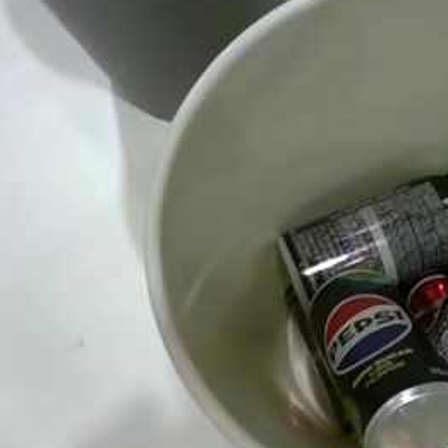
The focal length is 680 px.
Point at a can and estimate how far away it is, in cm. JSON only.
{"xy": [399, 399], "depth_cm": 27.8}
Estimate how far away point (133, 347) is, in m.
0.47
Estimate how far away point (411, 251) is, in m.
0.36
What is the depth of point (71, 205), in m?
0.49
